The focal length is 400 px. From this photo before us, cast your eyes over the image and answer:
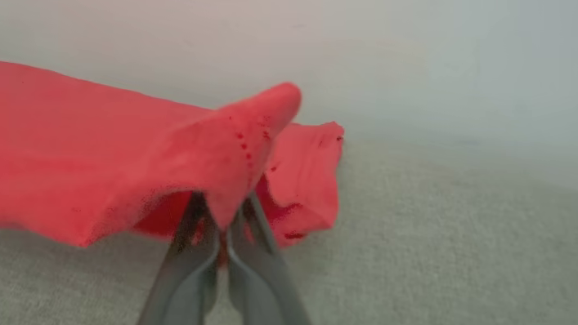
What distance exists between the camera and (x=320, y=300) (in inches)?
7.44

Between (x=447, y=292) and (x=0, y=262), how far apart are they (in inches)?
8.42

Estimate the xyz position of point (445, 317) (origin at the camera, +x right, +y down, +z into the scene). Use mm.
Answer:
(72, 72, 199)

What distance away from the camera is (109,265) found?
175 mm

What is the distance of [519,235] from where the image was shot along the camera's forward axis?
25.1cm

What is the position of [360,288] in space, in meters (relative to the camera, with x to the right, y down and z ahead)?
(0.033, 0.060, 0.199)

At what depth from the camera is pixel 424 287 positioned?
20.8 centimetres

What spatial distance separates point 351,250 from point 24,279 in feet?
0.520

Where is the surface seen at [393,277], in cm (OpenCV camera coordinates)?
(5.1, 5.7, 20.8)

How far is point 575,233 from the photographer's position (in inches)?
10.29

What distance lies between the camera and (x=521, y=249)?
243 millimetres

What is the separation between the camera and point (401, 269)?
0.700ft

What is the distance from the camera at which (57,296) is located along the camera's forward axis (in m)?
0.159

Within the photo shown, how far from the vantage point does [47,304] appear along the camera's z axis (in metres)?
0.156
